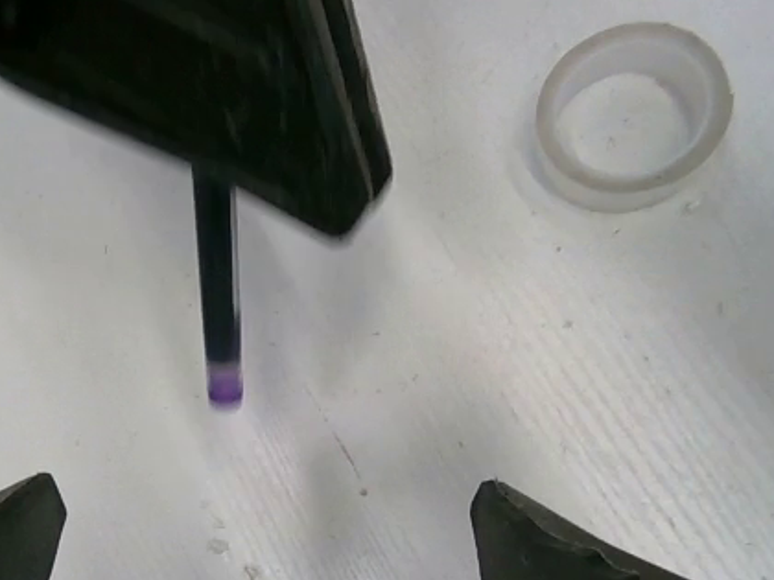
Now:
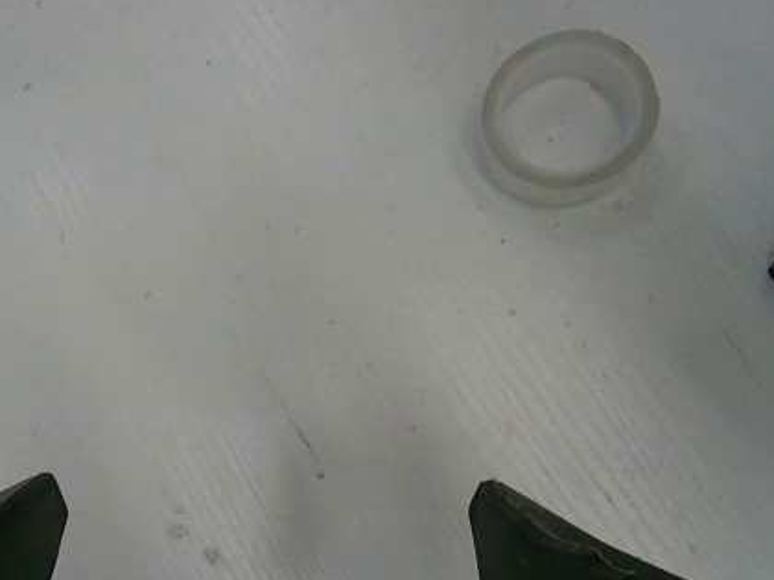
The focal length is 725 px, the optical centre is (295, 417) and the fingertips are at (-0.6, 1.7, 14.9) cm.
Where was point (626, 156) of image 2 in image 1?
[695, 156]
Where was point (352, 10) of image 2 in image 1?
[401, 8]
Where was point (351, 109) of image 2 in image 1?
[398, 112]
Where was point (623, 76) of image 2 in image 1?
[693, 70]
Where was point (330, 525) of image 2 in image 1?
[373, 545]
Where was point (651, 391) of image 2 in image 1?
[720, 409]
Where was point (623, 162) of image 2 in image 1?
[692, 164]
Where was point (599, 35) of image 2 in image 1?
[666, 27]
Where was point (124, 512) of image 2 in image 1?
[164, 526]
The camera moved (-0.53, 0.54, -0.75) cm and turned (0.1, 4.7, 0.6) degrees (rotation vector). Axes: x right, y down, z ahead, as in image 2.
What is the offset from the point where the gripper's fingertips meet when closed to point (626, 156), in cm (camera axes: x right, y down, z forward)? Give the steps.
Match in image 1: (695, 156)
Lens distortion: small
Without the rotation = (695, 156) rotated by (-0.1, -4.7, -0.6) degrees = (618, 164)
Parallax in x = 618 - 626 = -8 px, too small to triangulate
Depth by eye ~ 21.3 cm
Right of the camera ~ 9.9 cm
Down from the camera ~ -7.8 cm
From the fingertips = (right, down, depth) - fingertips = (9.9, -7.8, 21.3) - (-0.6, 1.7, 14.9) = (10.5, -9.5, 6.4) cm
Would the fingertips close on that exact spot? no
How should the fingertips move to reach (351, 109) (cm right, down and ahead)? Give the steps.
Match in image 1: (398, 112)
Lens distortion: small, but the shift is too small to rely on once the turn is undone
Depth by eye ~ 24.8 cm
Right of the camera = (x - centre x) * depth / focal length = (351 - 295) * 24.8 / 725 = 1.9 cm
Down from the camera = (y - centre y) * depth / focal length = (109 - 417) * 24.8 / 725 = -10.5 cm
From the fingertips = (right, down, depth) - fingertips = (1.9, -10.5, 24.8) - (-0.6, 1.7, 14.9) = (2.5, -12.2, 9.9) cm
Would the fingertips close on that exact spot? no
